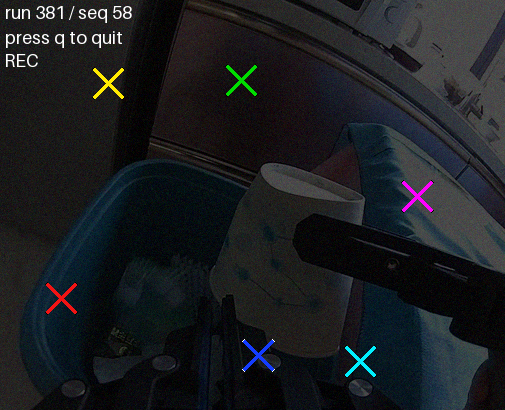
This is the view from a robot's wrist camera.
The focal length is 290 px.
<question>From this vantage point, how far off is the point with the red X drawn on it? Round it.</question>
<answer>Estimated at 6 in.</answer>
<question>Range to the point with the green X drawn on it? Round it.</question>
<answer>Around 20 in.</answer>
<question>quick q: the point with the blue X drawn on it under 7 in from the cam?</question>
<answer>Yep.</answer>
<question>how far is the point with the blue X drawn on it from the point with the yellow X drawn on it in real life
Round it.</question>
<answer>I get 19 in.</answer>
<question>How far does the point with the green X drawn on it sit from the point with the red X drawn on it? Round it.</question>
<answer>~19 in</answer>
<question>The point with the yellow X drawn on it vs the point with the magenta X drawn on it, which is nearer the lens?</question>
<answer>The point with the magenta X drawn on it is closest.</answer>
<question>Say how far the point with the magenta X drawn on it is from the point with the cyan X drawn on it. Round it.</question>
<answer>They're about 7 in apart.</answer>
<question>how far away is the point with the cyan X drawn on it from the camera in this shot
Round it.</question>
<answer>About 6 in from the camera.</answer>
